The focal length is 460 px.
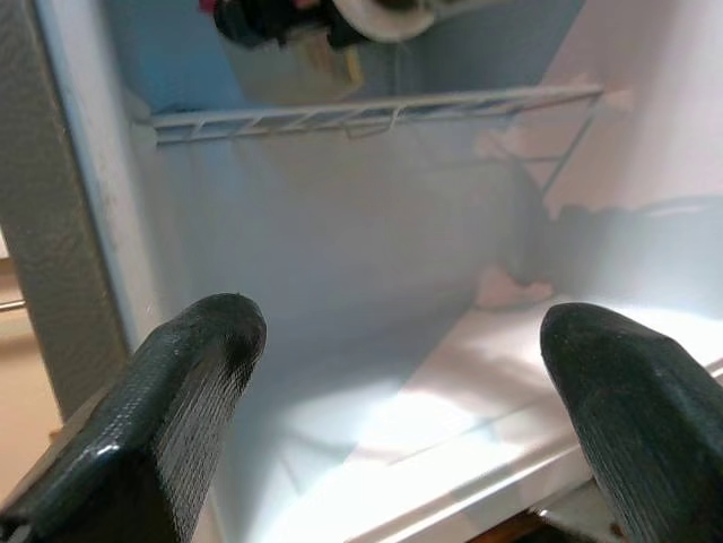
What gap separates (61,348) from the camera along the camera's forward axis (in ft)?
0.442

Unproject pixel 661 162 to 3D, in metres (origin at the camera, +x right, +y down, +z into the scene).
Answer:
(0.218, -0.080, 0.337)

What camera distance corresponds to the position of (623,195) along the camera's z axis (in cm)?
36.9

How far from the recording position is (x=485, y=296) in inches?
17.52

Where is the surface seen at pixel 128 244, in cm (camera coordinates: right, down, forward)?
(-7.2, -0.8, 13.9)

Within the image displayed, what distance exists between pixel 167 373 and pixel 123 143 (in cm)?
9.9

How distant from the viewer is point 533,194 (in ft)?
1.463

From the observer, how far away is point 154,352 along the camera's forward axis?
2.73 inches

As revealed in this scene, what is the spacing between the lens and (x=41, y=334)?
13.2 centimetres

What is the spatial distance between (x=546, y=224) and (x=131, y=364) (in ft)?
1.414

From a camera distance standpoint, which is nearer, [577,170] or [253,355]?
[253,355]

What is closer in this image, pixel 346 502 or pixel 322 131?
pixel 346 502

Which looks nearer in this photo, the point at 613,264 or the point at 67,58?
the point at 67,58

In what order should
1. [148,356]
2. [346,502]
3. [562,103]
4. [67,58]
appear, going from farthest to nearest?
[562,103], [346,502], [67,58], [148,356]

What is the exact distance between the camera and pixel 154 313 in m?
0.147

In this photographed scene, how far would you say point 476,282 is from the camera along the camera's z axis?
464mm

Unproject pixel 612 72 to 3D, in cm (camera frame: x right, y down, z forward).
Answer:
(19.1, -15.2, 35.2)

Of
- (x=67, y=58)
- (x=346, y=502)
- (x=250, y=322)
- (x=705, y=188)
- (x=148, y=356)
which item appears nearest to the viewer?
(x=148, y=356)

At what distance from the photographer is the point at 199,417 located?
0.235ft

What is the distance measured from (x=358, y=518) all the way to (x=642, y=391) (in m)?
0.167

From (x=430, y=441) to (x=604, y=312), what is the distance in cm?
17.7

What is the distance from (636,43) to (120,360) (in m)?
0.386

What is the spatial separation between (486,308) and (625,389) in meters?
0.357
